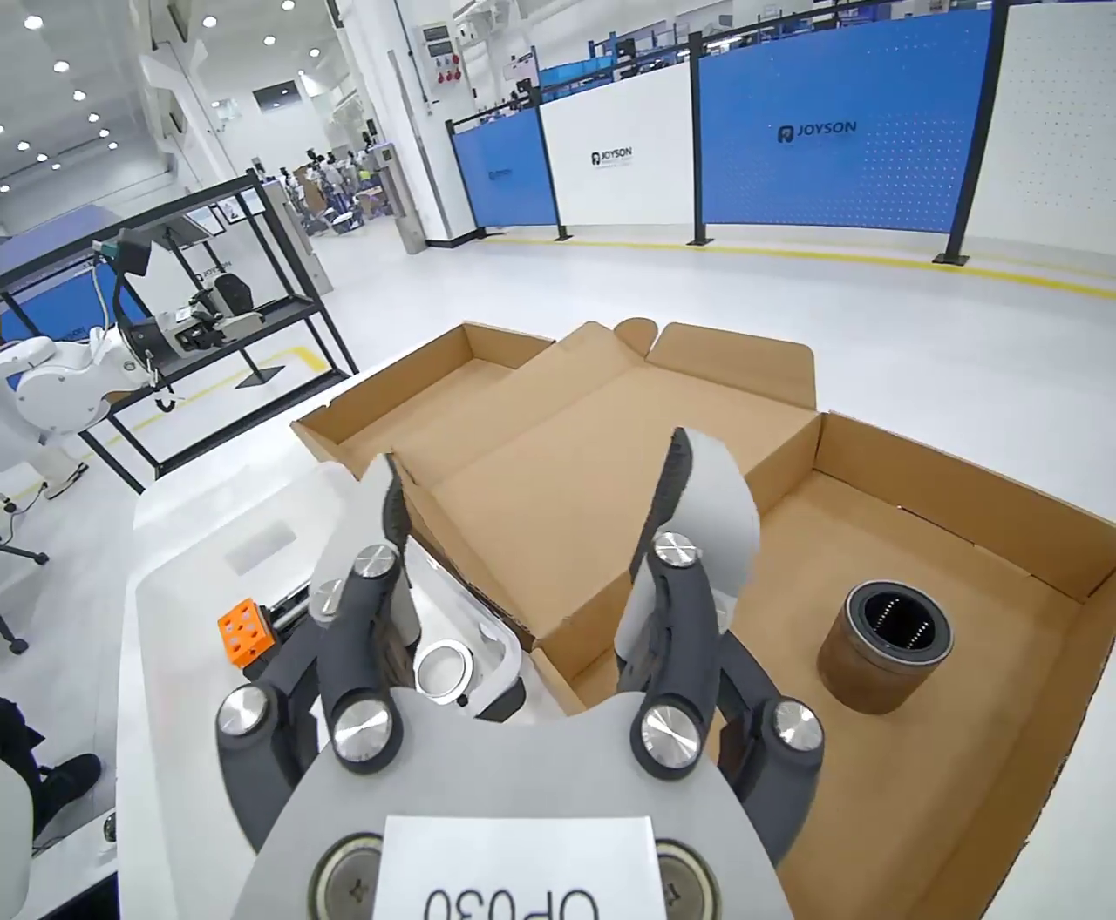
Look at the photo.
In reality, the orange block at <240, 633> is 3.6 cm wide.
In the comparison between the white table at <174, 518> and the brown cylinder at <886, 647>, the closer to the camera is the brown cylinder.
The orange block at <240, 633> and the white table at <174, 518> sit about 37.2 cm from each other.
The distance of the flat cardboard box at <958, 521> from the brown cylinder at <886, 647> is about 17.8 cm.
